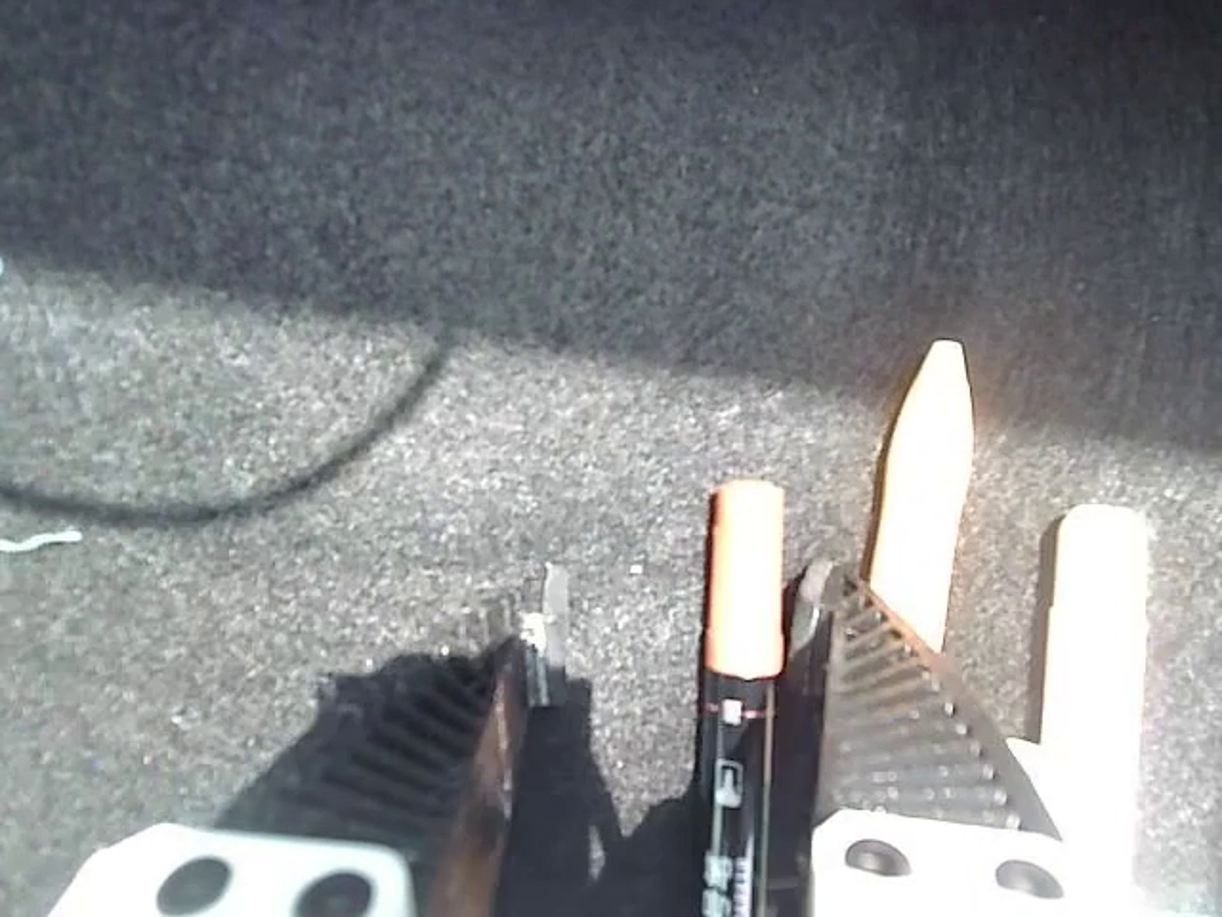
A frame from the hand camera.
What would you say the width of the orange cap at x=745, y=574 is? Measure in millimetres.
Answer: 10 mm
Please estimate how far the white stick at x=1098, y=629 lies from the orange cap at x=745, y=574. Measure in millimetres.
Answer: My estimate is 56 mm.
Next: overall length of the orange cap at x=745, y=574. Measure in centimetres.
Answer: That's around 2.8 cm.
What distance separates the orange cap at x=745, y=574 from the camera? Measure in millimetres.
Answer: About 116 mm.
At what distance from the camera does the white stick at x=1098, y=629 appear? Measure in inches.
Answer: That's 5.0 in.
